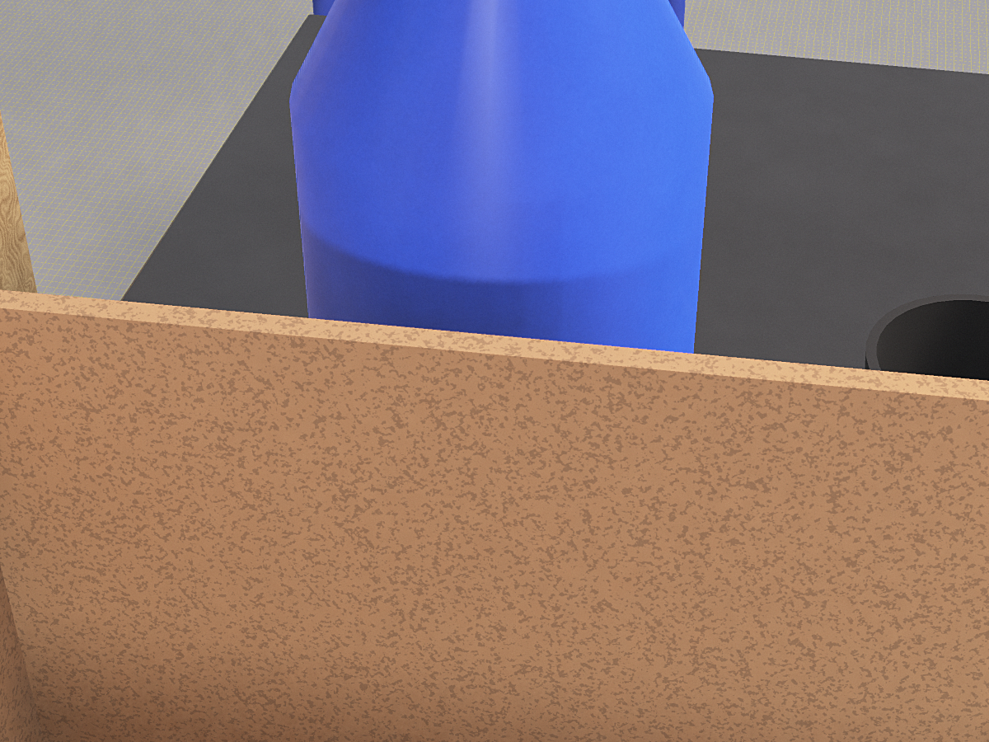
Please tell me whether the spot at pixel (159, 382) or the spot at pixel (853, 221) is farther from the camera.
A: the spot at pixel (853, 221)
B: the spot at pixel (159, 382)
A
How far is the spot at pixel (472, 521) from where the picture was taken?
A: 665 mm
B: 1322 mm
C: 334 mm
C
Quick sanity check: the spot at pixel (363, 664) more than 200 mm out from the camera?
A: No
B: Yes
B
